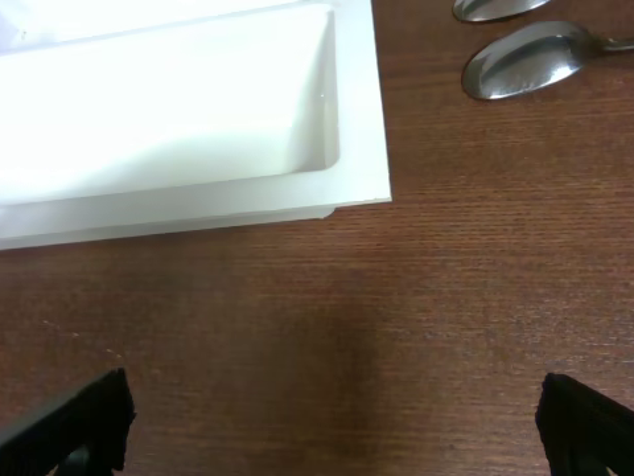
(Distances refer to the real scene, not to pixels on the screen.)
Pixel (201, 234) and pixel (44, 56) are 5 inches apart.
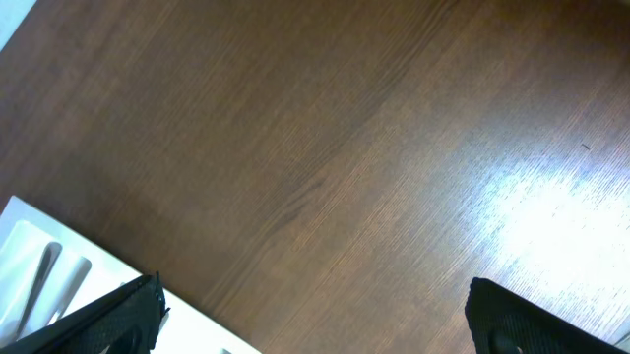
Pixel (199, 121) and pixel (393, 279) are 12 inches apart.
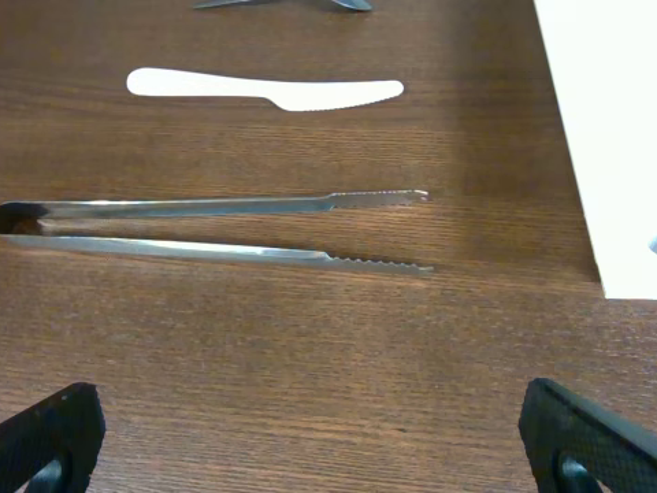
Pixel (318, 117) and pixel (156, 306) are 5 inches apart.
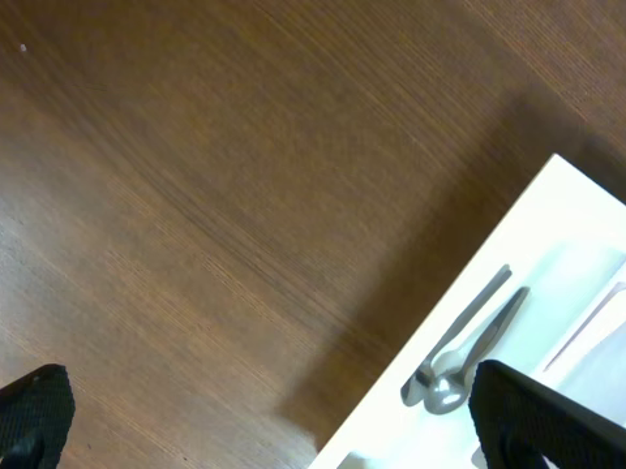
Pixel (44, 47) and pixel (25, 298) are 8 inches apart.
